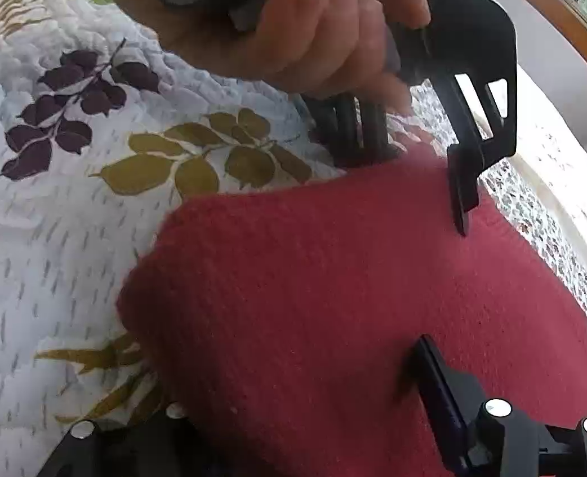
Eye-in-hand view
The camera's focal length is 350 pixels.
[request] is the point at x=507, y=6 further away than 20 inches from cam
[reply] Yes.
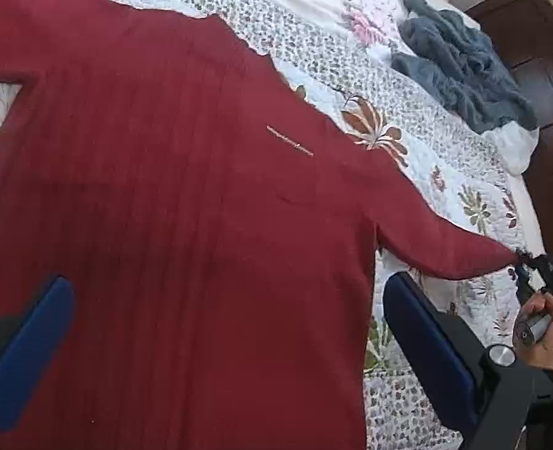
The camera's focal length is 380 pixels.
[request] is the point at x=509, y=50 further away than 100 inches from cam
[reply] No.
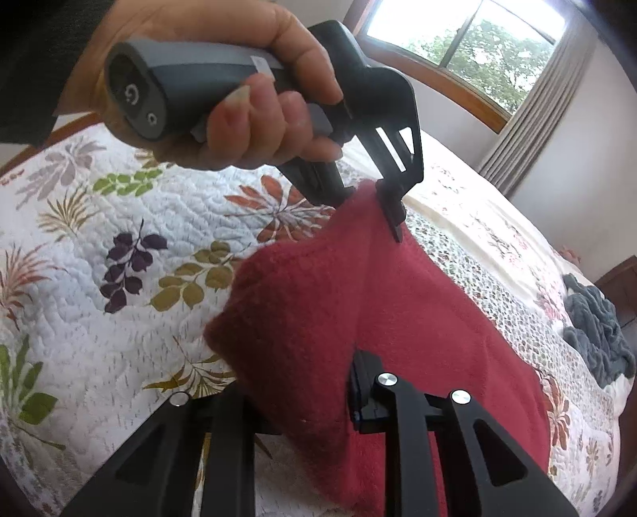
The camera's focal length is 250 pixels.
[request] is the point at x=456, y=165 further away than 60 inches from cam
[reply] No.
